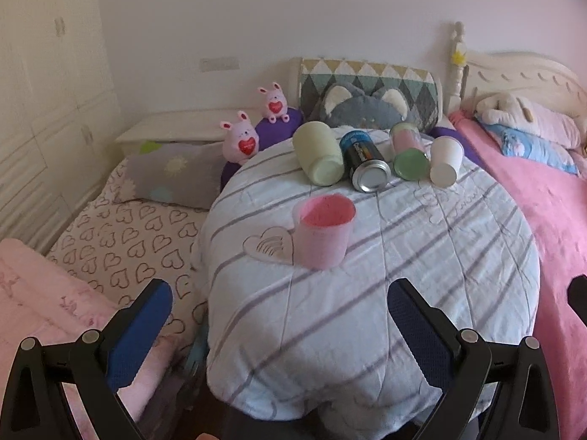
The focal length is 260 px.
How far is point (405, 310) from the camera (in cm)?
9.1
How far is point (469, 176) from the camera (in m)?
0.427
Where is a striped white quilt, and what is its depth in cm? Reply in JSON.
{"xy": [299, 340], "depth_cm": 23.4}
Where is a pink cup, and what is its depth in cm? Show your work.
Position in the image: (325, 218)
Edges: (324, 195), (324, 269)
Apparent size = 269 - 195 = 74 px
Physical size ≈ 8.5 cm
Depth = focal length * physical size / apparent size = 260 * 8.5 / 74 = 29.9 cm
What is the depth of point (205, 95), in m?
1.510
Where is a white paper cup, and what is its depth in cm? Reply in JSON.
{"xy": [447, 149], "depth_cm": 39.6}
